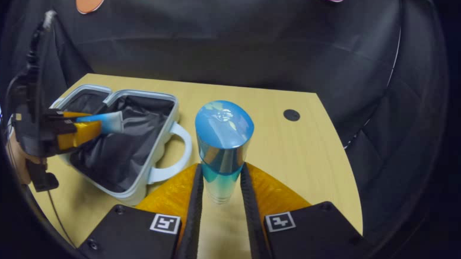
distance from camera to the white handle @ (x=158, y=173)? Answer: Close to 363 mm.
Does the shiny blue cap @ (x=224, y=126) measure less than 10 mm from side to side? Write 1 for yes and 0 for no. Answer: 0
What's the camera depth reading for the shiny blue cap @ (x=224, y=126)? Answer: Maybe 99 mm.
